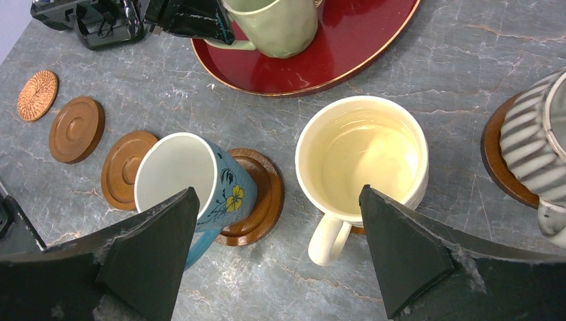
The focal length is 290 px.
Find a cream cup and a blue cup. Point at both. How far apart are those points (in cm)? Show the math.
Cream cup: at (364, 157), depth ≈ 27.5 cm
Blue cup: at (187, 180), depth ≈ 27.8 cm
Difference across the image ≈ 17.1 cm
Depth difference = 27.8 - 27.5 = 0.3 cm
Distance = sqrt(difference across the image^2 + depth difference^2) = sqrt(17.1^2 + 0.3^2) = 17.1 cm
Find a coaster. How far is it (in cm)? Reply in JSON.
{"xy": [260, 202], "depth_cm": 31.2}
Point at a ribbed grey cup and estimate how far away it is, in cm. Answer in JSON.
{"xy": [534, 147], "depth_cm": 18.7}
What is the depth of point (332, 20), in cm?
34.3
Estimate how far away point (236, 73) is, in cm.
37.2
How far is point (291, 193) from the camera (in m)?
0.312
